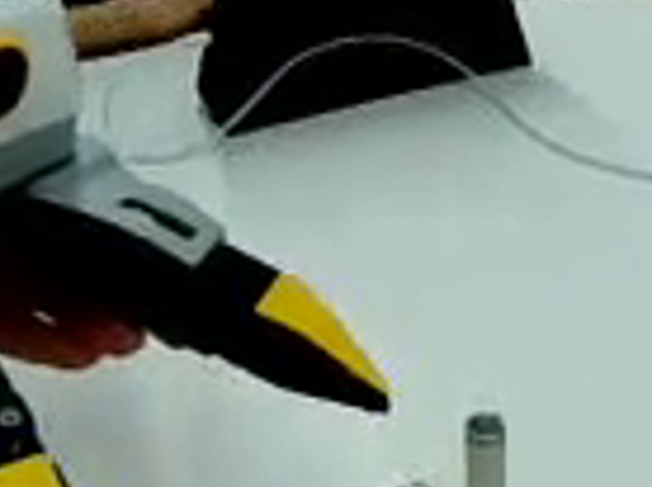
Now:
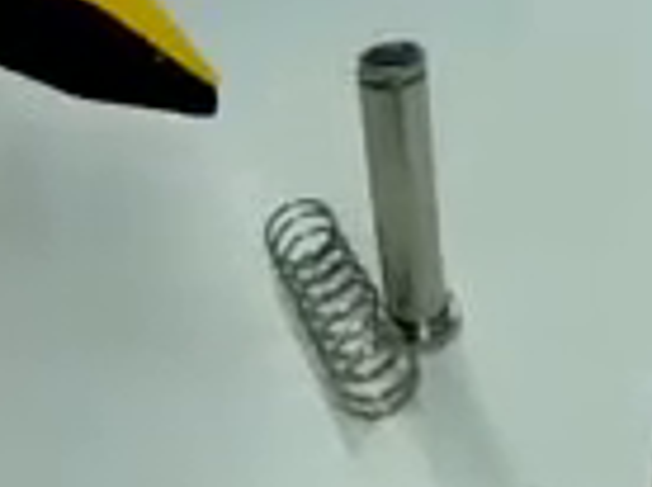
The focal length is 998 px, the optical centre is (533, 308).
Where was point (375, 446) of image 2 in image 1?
out of view
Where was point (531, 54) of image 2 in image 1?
[562, 354]
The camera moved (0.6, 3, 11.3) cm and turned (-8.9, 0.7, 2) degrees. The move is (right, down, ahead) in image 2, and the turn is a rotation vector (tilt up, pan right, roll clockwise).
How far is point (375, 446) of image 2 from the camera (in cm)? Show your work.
Match in image 1: out of view, so can't triangulate
Depth: about 16.9 cm
